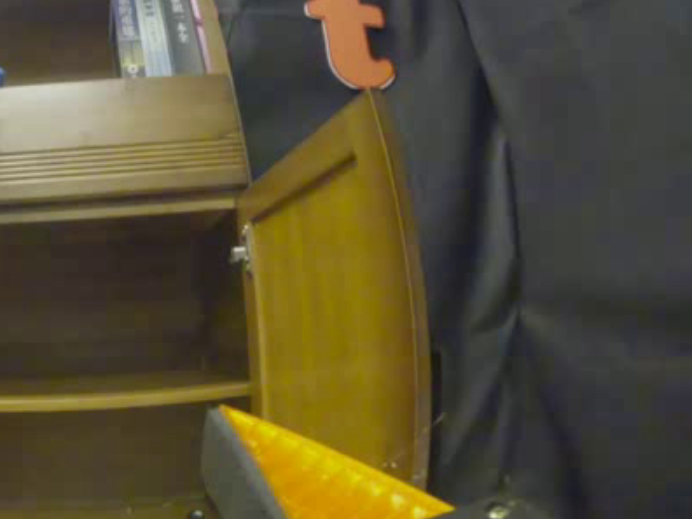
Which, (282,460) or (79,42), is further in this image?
(79,42)

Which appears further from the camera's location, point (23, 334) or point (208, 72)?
point (23, 334)

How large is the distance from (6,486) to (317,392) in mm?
615

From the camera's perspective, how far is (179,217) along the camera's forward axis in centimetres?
58.1

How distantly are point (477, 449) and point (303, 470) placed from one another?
1117mm

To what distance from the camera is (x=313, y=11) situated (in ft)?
3.68

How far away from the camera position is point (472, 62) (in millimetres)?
1233

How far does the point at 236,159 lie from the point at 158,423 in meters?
0.51

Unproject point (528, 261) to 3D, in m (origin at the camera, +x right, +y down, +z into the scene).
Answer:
(0.405, 0.017, 1.170)

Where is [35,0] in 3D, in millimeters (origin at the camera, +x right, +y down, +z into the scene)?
(-521, -542, 798)

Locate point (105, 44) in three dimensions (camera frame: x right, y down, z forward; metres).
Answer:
(-0.419, -0.456, 0.896)

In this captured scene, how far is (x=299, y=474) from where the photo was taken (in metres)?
0.13

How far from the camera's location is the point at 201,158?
552mm

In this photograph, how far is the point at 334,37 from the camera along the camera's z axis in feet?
3.71

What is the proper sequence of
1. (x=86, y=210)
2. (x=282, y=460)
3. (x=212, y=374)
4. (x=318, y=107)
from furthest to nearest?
(x=318, y=107) → (x=212, y=374) → (x=86, y=210) → (x=282, y=460)

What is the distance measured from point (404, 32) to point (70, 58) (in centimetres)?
75.4

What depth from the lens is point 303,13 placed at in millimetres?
1110

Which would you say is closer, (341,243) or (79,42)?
(341,243)

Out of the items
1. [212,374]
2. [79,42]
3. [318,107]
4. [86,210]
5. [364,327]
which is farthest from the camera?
[318,107]

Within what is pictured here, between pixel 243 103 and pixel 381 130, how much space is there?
0.76 metres

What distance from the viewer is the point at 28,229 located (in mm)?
534

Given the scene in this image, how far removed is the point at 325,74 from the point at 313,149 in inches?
30.69

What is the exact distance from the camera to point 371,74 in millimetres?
1147
